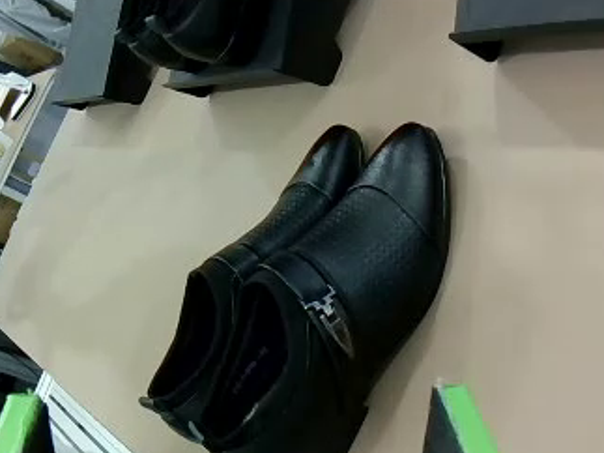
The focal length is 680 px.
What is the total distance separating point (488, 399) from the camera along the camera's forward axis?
15.21 inches

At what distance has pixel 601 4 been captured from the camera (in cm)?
36.4

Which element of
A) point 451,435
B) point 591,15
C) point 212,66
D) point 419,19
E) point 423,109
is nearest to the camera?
point 451,435

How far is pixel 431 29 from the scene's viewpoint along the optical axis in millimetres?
562

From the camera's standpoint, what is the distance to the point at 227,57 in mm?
636

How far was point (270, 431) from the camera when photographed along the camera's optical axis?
393 millimetres

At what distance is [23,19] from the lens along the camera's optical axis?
3.23m

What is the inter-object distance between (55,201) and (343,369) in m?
0.73

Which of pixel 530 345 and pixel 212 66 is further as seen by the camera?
pixel 212 66

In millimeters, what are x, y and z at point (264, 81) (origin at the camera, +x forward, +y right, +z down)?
(692, -37, -150)

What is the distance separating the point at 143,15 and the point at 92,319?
0.35m

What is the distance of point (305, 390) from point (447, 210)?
15.8 centimetres

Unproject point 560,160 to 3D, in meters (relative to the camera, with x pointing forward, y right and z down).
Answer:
(0.421, 0.169, -0.043)

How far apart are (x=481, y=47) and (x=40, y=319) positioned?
673mm

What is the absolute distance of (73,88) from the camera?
3.207 ft

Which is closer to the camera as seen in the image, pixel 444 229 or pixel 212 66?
pixel 444 229

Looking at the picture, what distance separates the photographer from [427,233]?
443 mm

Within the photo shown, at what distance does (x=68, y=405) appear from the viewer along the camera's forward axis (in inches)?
39.06

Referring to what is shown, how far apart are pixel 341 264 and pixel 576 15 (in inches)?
8.44

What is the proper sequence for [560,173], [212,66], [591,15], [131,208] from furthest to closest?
1. [131,208]
2. [212,66]
3. [560,173]
4. [591,15]

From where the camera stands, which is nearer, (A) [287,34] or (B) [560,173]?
(B) [560,173]

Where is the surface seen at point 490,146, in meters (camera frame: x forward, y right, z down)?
(0.467, 0.135, -0.056)

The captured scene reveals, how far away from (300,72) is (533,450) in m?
0.39
